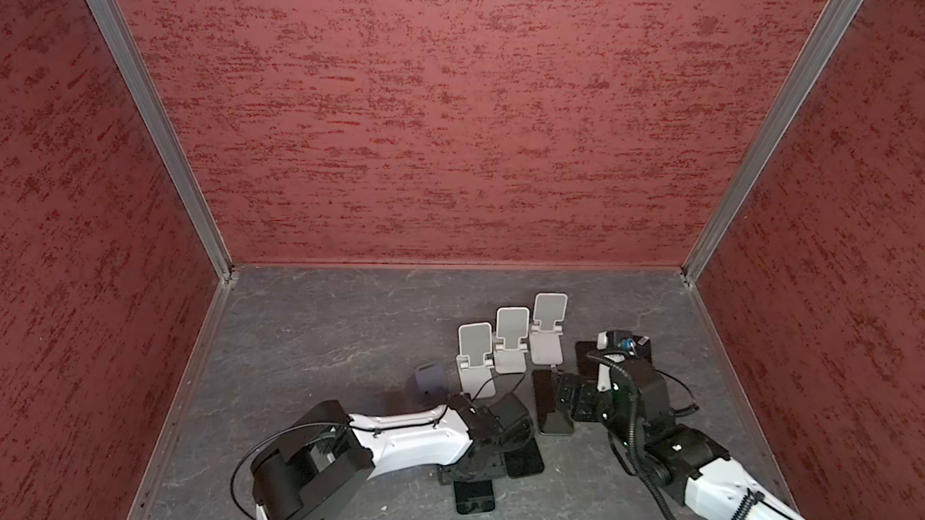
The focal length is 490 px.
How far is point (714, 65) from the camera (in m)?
0.877
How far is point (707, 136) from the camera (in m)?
0.989
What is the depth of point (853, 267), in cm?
79.5
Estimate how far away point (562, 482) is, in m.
0.895
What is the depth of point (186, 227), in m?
1.092
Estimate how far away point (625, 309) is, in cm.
115.6
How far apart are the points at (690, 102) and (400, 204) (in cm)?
61.3
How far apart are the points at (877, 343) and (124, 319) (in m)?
1.247
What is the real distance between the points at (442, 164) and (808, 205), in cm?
68.7
